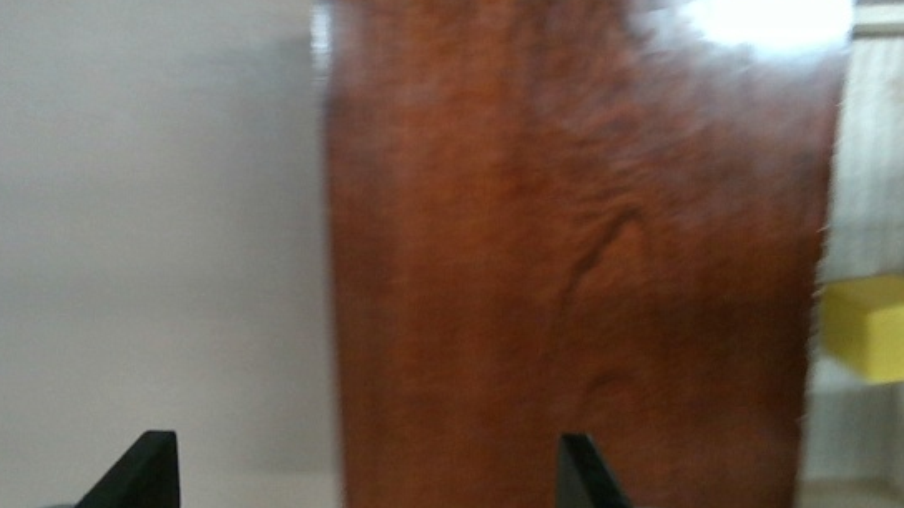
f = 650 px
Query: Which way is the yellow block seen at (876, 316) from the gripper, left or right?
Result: right
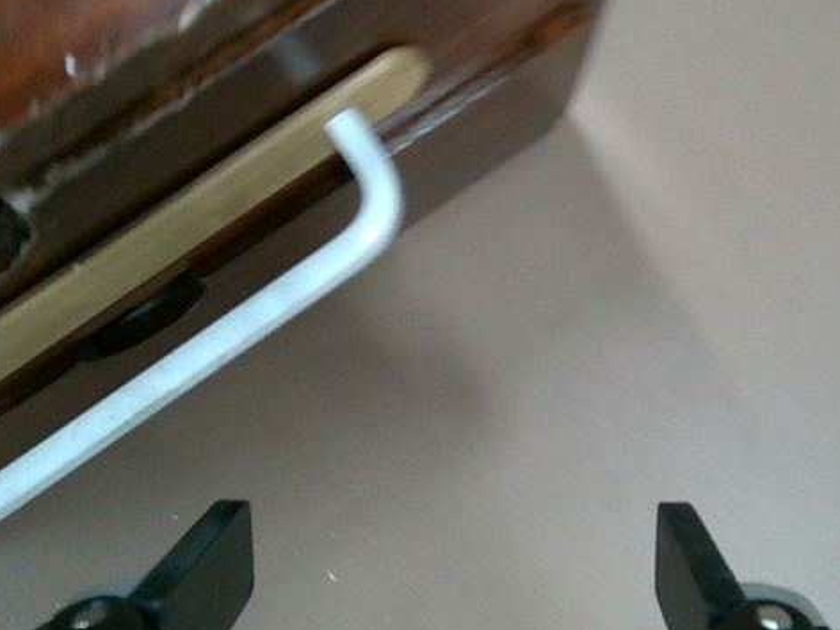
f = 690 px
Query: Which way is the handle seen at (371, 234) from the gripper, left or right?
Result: left
